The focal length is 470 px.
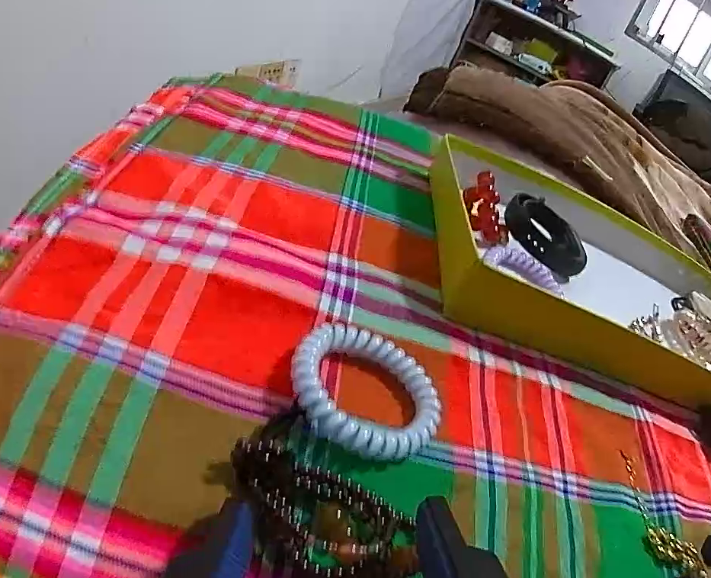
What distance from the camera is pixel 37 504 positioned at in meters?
0.093

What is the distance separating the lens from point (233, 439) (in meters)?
0.129

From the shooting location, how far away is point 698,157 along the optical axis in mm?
1742

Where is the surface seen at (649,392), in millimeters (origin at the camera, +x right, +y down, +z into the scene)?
(162, 48, 215)

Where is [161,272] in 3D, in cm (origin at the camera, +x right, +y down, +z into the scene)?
(-7.3, -0.8, 16.8)

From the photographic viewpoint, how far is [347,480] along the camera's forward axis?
12.2 centimetres

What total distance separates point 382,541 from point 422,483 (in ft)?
0.104

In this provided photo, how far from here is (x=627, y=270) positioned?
0.323 metres

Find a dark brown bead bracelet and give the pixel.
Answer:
(321, 521)

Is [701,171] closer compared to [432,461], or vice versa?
[432,461]

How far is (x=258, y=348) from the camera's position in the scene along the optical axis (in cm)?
15.6

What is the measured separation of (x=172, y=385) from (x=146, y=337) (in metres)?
0.021

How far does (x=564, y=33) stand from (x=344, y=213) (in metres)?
2.212

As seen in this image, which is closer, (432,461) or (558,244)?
(432,461)

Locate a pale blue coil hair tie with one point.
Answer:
(366, 391)

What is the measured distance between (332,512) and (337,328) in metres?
0.068

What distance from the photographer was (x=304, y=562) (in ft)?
0.337

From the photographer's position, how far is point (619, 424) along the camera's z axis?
0.190 metres
